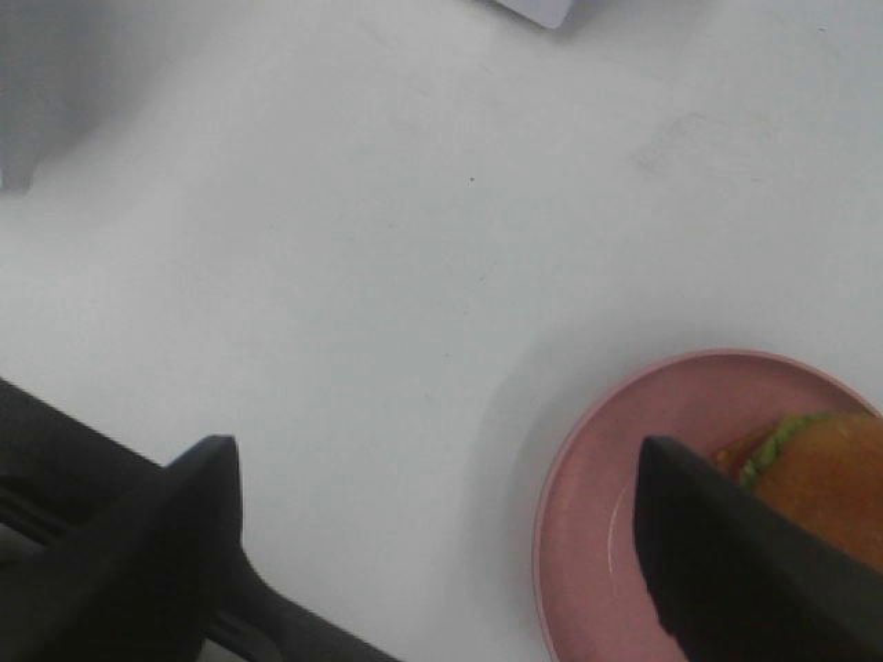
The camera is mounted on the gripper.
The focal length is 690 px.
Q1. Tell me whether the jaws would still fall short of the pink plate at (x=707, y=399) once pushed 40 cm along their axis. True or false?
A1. false

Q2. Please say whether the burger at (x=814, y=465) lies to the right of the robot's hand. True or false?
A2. true

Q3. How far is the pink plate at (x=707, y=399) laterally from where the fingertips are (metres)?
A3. 0.145 m right

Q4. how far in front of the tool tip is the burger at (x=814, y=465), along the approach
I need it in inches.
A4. 5.3 in

